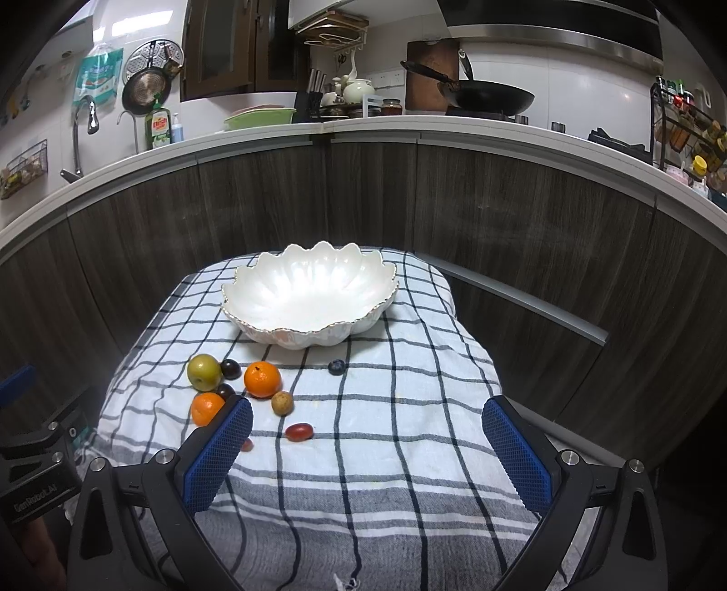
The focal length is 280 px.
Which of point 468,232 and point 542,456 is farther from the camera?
point 468,232

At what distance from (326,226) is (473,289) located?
0.596 meters

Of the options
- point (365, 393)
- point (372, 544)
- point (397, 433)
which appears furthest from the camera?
point (365, 393)

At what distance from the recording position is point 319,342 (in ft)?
1.143

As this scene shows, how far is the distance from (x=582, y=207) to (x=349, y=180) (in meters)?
0.686

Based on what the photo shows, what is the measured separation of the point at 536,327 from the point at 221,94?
152.8cm

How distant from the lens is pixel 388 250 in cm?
65.8

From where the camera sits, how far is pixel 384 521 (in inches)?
7.71

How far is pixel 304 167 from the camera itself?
827 mm

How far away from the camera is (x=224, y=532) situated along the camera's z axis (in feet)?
0.580

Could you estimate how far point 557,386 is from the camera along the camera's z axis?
61.4cm

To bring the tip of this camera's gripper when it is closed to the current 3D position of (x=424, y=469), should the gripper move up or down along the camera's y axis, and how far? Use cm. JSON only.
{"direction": "down", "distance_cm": 11.0}

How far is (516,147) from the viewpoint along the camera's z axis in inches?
17.79

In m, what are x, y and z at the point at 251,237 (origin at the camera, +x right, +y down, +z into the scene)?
(-0.365, -0.238, 0.803)

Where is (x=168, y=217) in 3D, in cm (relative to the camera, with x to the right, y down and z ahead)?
(-53.0, -25.6, 57.3)

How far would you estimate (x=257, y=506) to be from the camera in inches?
8.00

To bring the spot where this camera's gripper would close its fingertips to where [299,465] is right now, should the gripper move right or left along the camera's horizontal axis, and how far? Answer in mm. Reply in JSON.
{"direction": "left", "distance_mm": 69}

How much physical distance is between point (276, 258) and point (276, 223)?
1.312ft

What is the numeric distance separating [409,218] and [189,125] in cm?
105.2

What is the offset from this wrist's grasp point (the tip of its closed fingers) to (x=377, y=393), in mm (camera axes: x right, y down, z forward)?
(10, 57, 194)

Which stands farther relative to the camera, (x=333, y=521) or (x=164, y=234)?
(x=164, y=234)

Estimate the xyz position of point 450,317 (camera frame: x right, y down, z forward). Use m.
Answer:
(0.133, 0.006, 0.437)

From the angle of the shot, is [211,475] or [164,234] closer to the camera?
[211,475]

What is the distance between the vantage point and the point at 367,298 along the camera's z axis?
47.5 cm

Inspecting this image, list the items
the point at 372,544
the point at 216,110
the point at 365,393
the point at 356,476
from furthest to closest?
the point at 216,110, the point at 365,393, the point at 356,476, the point at 372,544

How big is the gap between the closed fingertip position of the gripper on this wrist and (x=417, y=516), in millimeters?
162

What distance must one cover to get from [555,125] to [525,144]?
0.468 feet
